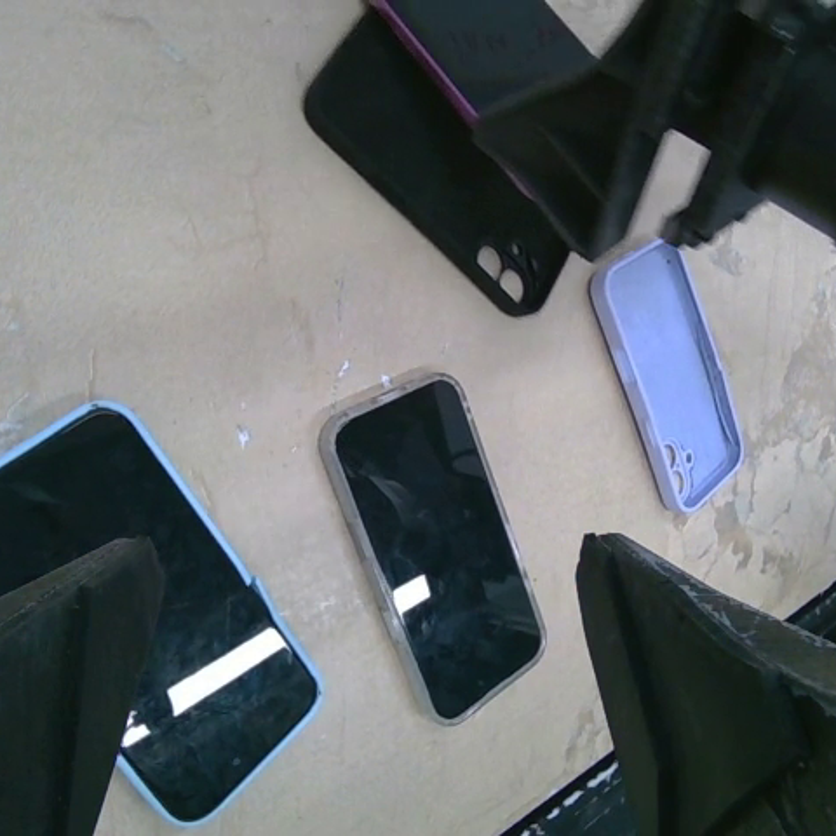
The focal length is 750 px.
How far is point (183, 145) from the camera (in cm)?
28.8
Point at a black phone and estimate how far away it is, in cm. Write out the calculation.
Position in the image: (401, 444)
Edges: (380, 393), (493, 695)
Apparent size = sqrt((493 - 380)^2 + (695 - 393)^2) = 322 px
Actual size: about 15.2 cm
Distance = focal length * actual size / apparent size = 750 * 15.2 / 322 = 35.4 cm
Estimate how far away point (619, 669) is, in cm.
13.0
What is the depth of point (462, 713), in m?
0.342
